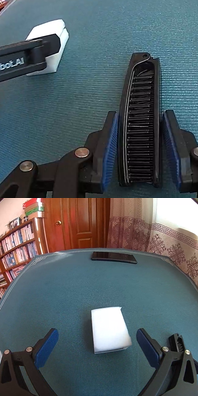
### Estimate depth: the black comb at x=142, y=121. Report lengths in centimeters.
That's 11.5 cm.

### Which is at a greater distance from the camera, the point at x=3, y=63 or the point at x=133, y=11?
The point at x=133, y=11 is the farther one.

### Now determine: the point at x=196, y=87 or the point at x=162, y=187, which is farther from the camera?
It's the point at x=196, y=87.

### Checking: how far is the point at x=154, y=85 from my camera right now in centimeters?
The point at x=154, y=85 sits about 12.5 cm away.

